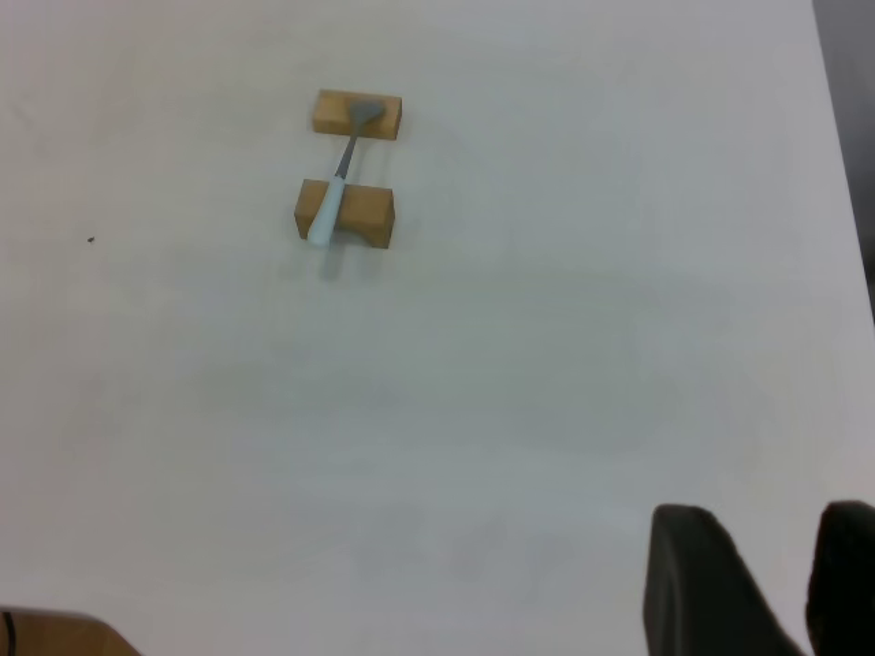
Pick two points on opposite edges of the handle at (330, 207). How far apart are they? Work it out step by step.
Real span ≈ 4.7 cm
Edges: (315, 243), (343, 179)
Span in the image = √((343 - 315)² + (243 - 179)²) = 70 px
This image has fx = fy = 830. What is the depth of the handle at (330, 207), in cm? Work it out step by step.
Distance from the camera = focal length · real span / span in the image = 830 · 4.7 / 70 = 55.7 cm
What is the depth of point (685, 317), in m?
0.539
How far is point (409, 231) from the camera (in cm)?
57.6
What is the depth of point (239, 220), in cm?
58.2
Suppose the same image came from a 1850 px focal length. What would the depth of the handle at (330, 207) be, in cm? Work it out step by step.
Distance from the camera = focal length · real span / span in the image = 1850 · 4.7 / 70 = 124.2 cm
